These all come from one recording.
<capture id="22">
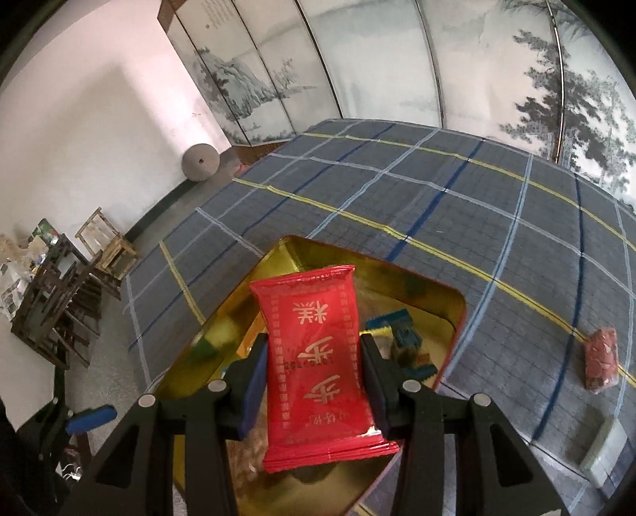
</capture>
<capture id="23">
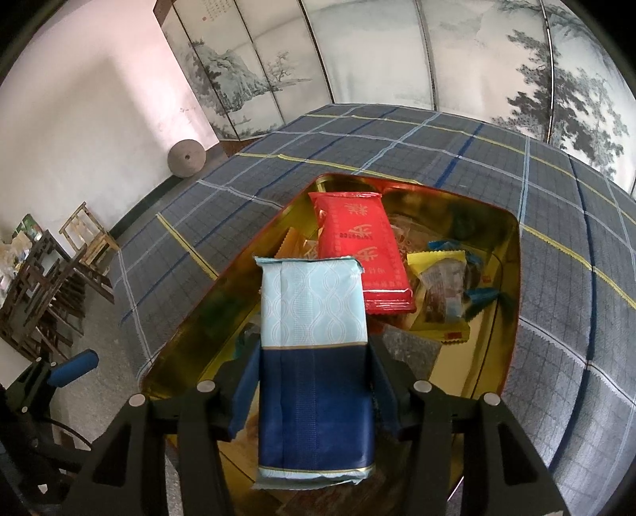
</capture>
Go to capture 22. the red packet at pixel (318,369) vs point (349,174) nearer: The red packet at pixel (318,369).
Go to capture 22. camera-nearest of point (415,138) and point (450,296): Point (450,296).
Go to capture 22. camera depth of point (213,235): 37.8 cm.
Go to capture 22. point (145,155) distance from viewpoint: 207.8 cm.
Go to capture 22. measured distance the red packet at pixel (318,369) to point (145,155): 310.9 cm.
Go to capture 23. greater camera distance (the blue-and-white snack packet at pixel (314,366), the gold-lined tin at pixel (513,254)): The gold-lined tin.
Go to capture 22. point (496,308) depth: 16.6 cm.
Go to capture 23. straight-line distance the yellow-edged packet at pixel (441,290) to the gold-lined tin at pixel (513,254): 6.0 cm.
